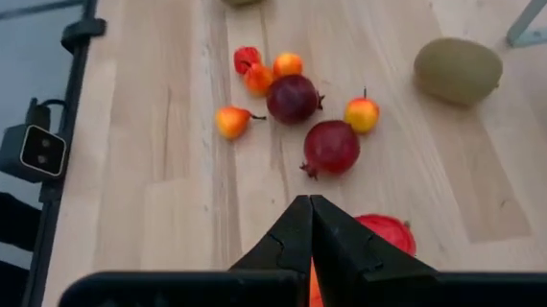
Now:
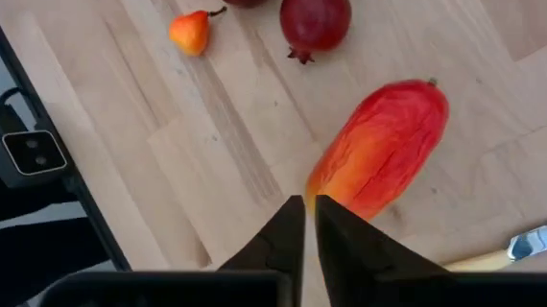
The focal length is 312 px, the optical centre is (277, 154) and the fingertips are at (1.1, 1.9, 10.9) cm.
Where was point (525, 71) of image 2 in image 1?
[476, 251]
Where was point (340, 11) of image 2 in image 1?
[351, 151]
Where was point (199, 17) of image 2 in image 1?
[244, 114]
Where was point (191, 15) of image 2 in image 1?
[239, 110]
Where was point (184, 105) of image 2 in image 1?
[195, 171]
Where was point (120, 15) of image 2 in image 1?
[183, 88]
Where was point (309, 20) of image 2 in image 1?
[327, 147]
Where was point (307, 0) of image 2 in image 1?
[330, 134]
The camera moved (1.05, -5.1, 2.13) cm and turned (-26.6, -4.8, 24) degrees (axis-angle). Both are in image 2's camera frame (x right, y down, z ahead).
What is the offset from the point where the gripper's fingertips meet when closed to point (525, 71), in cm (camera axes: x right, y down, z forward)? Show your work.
Same point in image 1: (476, 251)
Lens distortion: small
With the camera's turn undone = (476, 251) rotated by (26.6, 4.8, -24) degrees = (514, 5)
Disparity in y = 5 − 71 = -66 px
Pixels from centre = 5 − 154 = -149 px
Depth = (focal length × move down − pixels from centre × move ahead) / disparity = (312 × (-5.1) − (-149) × 2.13) / (-66) = (-1591.2 − (-317.37)) / (-66) = -1273.83 / (-66) = 19.3 cm
Right of the camera ≈ 15.6 cm
Down from the camera ≈ -5.2 cm
Offset = (right, down, depth) − fingertips = (15.6, -5.2, 19.3) − (1.1, 1.9, 10.9) = (14.5, -7.1, 8.4) cm
Between the fingers? no
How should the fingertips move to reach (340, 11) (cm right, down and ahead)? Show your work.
Same point in image 1: (351, 151)
Lens distortion: small
With the camera's turn undone = (351, 151) rotated by (26.6, 4.8, -24) degrees = (349, -47)
Disparity in y = -47 − 11 = -58 px
Pixels from centre = -47 − 154 = -201 px
Depth = (focal length × move down − pixels from centre × move ahead) / disparity = (312 × (-5.1) − (-201) × 2.13) / (-58) = (-1591.2 − (-428.13)) / (-58) = -1163.07 / (-58) = 20.1 cm
Right of the camera = (x − centre x) × depth / focal length = (340 − 277) × 20.1 / 312 = 4.1 cm
Down from the camera = (y − centre y) × depth / focal length = (11 − 154) × 20.1 / 312 = -9.2 cm
Offset = (right, down, depth) − fingertips = (4.1, -9.2, 20.1) − (1.1, 1.9, 10.9) = (3.0, -11.1, 9.2) cm
Between the fingers? no
